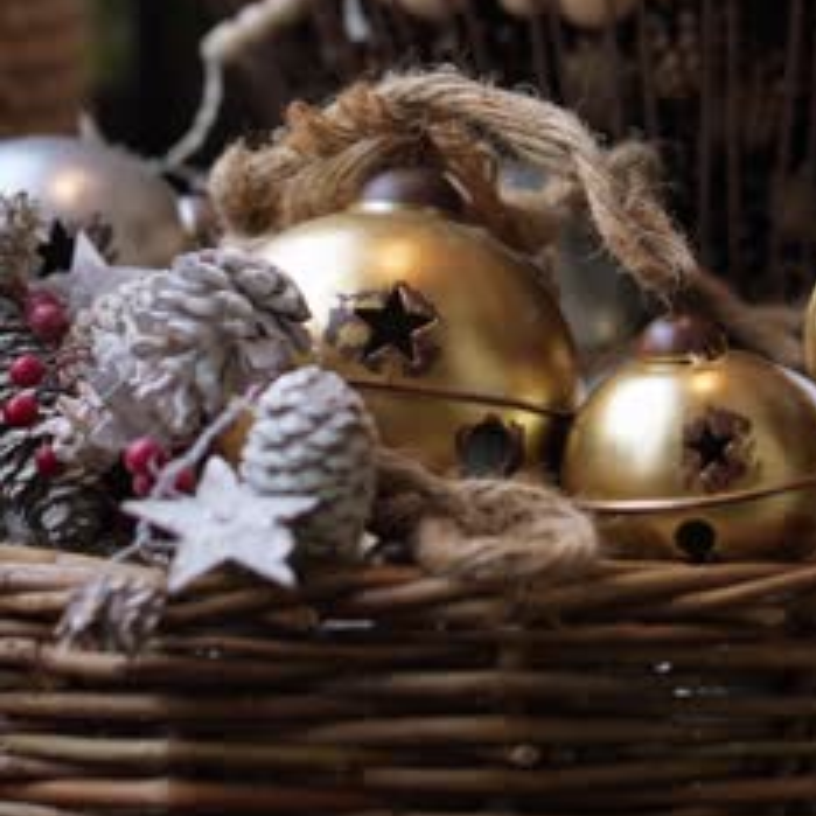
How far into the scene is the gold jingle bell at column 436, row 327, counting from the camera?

84.0 cm.

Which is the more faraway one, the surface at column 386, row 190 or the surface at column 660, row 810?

The surface at column 386, row 190.

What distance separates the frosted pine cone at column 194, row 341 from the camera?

79.9 cm.

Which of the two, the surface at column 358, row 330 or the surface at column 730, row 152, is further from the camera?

The surface at column 730, row 152.

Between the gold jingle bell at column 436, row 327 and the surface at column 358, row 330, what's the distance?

1.9 cm.

